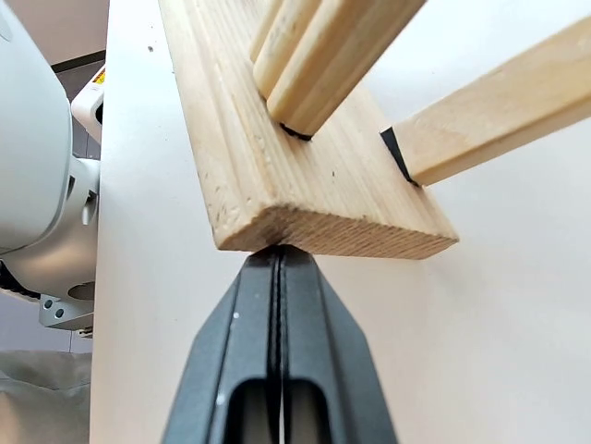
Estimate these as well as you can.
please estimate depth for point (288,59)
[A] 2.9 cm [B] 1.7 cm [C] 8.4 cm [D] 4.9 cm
[C] 8.4 cm
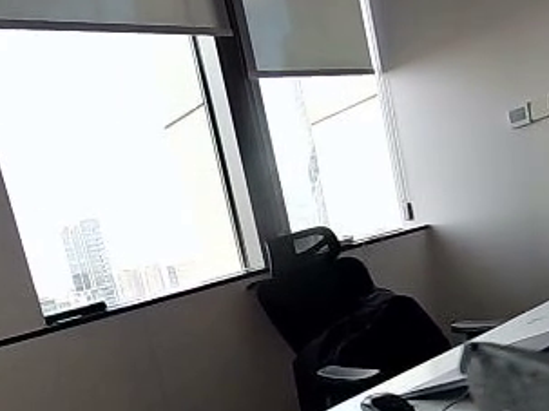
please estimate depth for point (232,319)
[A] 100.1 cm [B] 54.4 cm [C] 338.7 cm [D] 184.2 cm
[D] 184.2 cm
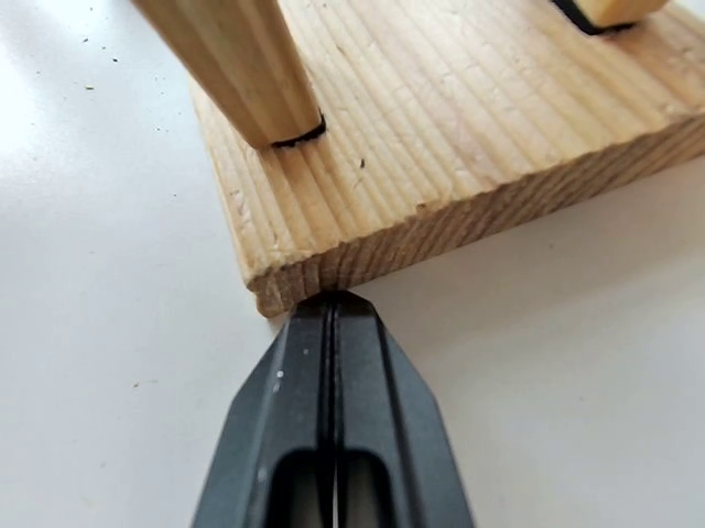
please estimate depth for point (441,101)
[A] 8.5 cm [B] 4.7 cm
[A] 8.5 cm
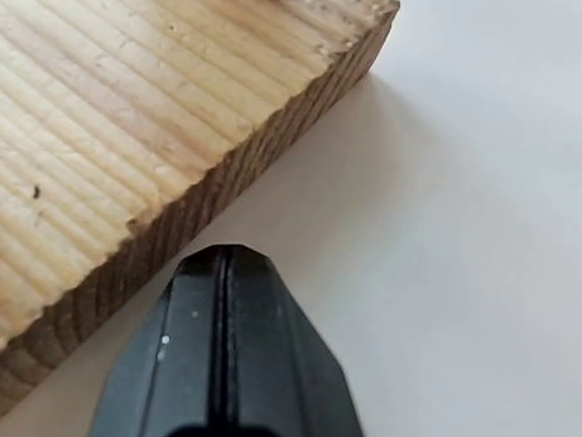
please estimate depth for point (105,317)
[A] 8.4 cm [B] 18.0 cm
[A] 8.4 cm
